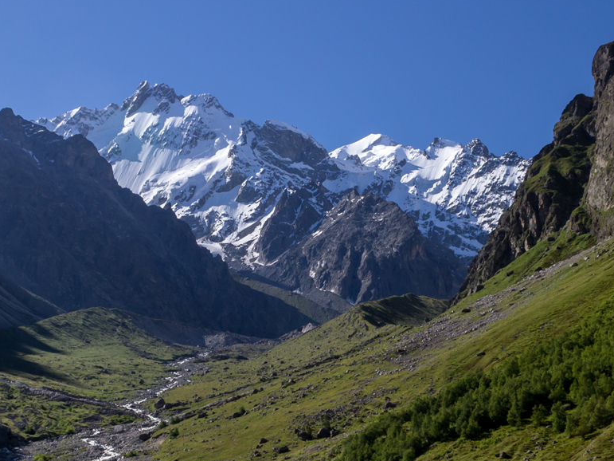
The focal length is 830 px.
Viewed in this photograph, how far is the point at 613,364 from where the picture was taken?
242 feet

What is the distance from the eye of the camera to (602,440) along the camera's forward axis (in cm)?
6410

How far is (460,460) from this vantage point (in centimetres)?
7993

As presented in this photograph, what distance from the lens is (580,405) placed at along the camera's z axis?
7317 cm
